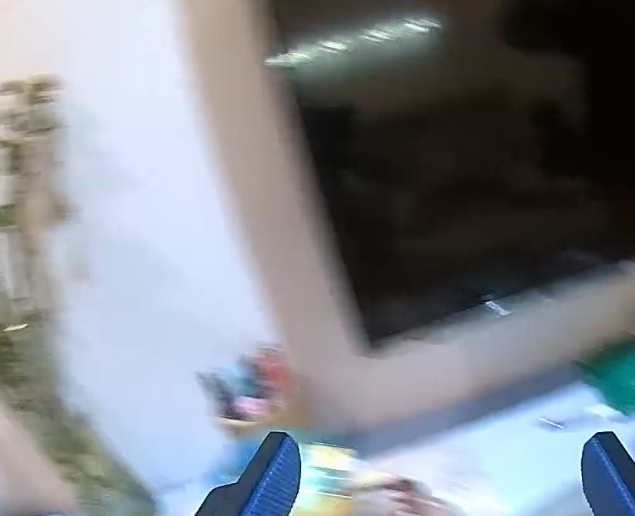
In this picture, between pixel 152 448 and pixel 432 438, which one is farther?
pixel 152 448

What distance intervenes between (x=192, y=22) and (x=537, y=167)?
1.119ft

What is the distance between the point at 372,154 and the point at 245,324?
0.242m

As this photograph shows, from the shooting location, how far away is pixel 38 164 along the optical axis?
438mm

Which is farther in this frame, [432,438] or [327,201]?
[432,438]

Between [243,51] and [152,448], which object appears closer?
[243,51]

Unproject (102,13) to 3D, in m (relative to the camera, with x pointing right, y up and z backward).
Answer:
(-0.232, 0.247, -0.403)

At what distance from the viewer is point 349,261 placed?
14.59 inches

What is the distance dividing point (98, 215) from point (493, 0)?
41.5 cm

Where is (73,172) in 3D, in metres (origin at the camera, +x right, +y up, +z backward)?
(-0.261, 0.094, -0.450)

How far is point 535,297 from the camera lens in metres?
0.376

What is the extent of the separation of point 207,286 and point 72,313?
0.172 m

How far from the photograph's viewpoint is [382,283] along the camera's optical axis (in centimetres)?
37.5

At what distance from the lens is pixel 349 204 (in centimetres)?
35.7

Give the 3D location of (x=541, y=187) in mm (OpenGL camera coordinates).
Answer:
(176, 61, -349)

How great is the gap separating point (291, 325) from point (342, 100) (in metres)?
0.252

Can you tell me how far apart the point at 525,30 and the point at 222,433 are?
52.4 centimetres

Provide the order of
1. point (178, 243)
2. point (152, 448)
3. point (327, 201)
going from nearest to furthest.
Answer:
point (327, 201) → point (178, 243) → point (152, 448)

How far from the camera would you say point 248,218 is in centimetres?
46.6

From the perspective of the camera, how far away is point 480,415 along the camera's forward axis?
1.610 ft

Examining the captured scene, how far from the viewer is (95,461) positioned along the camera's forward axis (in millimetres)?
484

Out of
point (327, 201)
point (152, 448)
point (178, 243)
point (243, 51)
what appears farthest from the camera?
point (152, 448)

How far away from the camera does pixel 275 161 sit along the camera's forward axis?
449 millimetres
